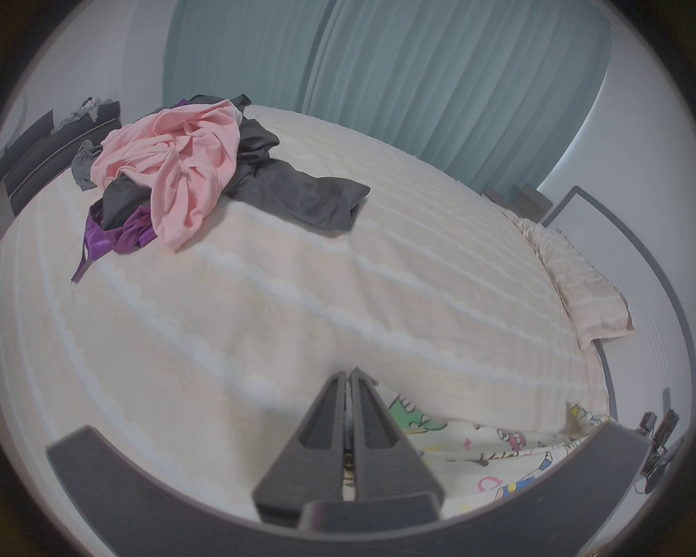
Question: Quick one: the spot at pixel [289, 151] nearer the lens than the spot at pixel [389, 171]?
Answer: yes

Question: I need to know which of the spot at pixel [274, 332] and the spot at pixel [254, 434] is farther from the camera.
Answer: Comparing how far the spot at pixel [274, 332] and the spot at pixel [254, 434] are from the camera, the farther is the spot at pixel [274, 332].

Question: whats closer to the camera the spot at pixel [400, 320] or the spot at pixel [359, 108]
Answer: Looking at the spot at pixel [400, 320] and the spot at pixel [359, 108], the camera sits closer to the spot at pixel [400, 320].

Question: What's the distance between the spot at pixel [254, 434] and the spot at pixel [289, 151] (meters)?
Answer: Straight-line distance, the spot at pixel [254, 434] to the spot at pixel [289, 151]: 0.460 meters.

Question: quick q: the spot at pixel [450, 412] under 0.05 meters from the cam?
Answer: no

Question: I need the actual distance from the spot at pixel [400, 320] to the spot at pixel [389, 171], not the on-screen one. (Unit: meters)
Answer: The spot at pixel [389, 171] lies at a distance from the spot at pixel [400, 320] of about 0.456 meters.

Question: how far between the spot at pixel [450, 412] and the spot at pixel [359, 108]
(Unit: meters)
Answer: Going straight from the spot at pixel [450, 412] to the spot at pixel [359, 108] covers 1.403 meters.

